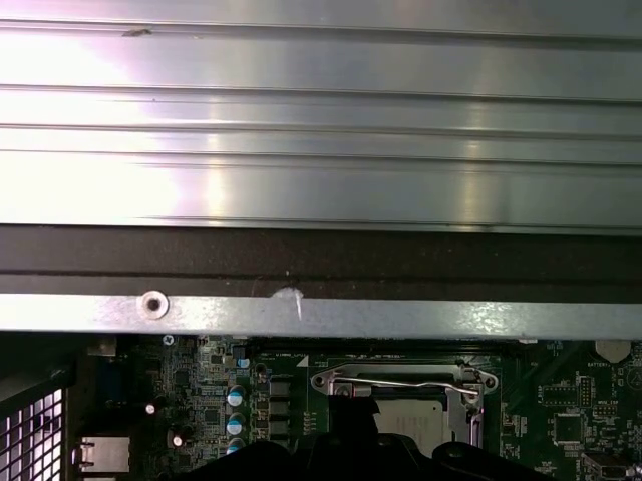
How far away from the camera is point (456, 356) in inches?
8.57

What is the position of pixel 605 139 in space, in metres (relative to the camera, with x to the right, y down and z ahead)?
(0.181, -0.068, 0.248)

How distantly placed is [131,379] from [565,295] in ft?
0.701

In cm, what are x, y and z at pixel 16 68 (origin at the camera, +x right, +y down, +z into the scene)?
(-18.6, -10.9, 24.2)

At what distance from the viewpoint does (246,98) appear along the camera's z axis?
0.804 ft

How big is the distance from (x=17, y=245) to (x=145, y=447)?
181mm

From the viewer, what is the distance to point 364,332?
69 millimetres

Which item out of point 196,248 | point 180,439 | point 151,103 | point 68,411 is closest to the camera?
point 196,248

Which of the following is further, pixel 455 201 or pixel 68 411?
pixel 455 201

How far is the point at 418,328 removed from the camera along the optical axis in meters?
0.069

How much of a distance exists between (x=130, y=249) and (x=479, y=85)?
0.246m

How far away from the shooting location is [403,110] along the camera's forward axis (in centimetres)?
24.7

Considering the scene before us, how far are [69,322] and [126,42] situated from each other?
0.776 ft

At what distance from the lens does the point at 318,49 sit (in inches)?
9.68

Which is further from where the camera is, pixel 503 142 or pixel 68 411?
pixel 503 142

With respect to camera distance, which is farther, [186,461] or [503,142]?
[503,142]

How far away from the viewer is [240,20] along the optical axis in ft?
0.802

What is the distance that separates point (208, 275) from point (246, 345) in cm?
14.6

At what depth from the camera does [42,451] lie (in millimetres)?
164

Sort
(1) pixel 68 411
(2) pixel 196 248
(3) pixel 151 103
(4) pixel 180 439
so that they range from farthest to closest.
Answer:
(3) pixel 151 103 > (4) pixel 180 439 > (1) pixel 68 411 > (2) pixel 196 248

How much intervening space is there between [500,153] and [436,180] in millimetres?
43

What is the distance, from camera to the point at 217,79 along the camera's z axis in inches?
9.63

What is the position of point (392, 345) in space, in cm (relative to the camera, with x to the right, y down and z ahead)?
(3.9, 5.3, 21.3)
